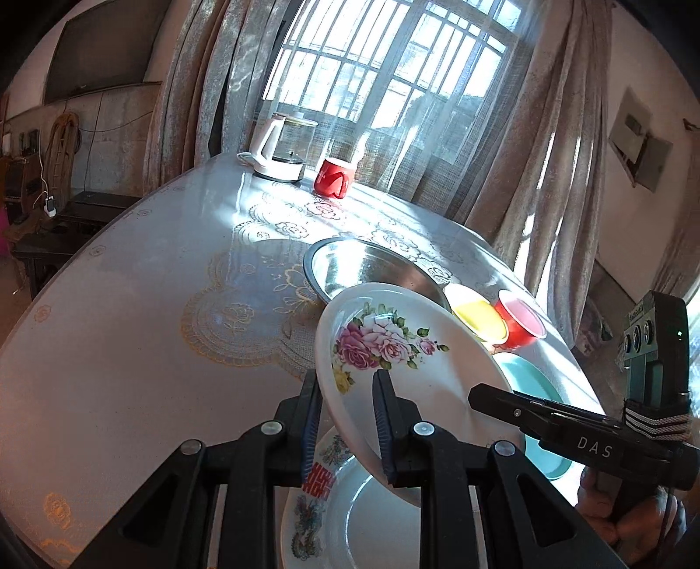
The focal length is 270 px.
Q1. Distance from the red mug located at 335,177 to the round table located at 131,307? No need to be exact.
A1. I get 508 millimetres.

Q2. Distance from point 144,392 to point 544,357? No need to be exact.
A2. I get 603 millimetres.

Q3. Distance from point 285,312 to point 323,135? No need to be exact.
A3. I get 981 millimetres.

